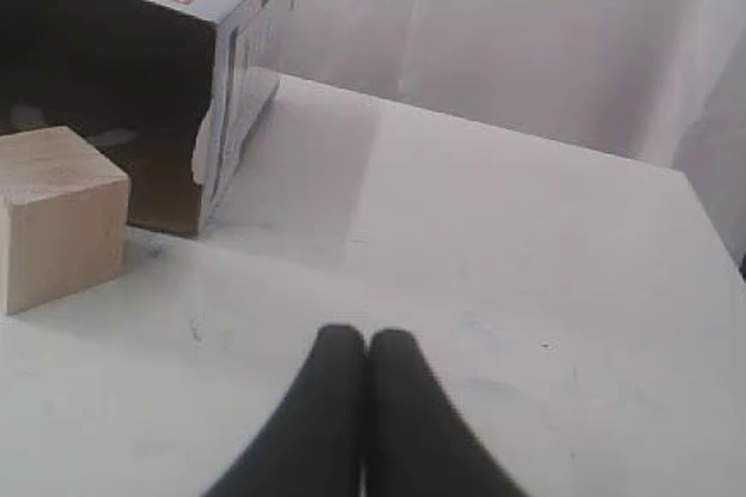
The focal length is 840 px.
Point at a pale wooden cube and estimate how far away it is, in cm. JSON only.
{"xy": [36, 202], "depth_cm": 37.8}
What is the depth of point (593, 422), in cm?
41.6
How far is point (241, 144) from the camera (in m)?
0.567
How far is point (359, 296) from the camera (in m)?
0.471
